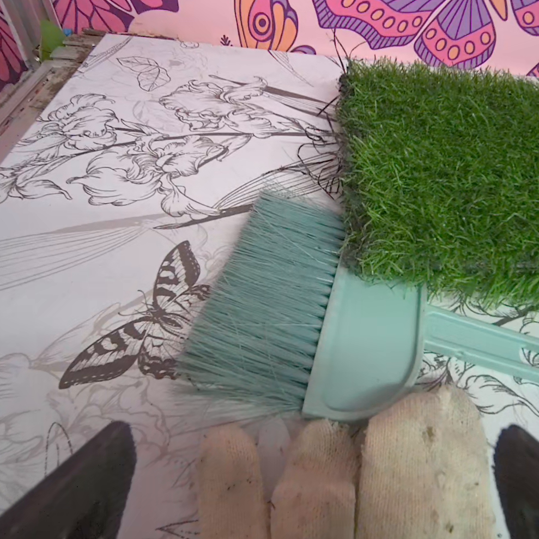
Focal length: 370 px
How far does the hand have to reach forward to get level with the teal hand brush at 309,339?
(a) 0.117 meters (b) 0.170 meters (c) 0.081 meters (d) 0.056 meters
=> c
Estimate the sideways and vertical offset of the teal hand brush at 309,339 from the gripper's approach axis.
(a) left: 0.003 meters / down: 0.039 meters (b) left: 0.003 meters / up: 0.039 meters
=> a
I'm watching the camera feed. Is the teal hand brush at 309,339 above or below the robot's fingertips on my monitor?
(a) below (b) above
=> b
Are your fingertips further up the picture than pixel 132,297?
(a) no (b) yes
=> a
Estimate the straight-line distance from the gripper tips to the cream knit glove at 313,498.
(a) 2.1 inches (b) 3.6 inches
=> a
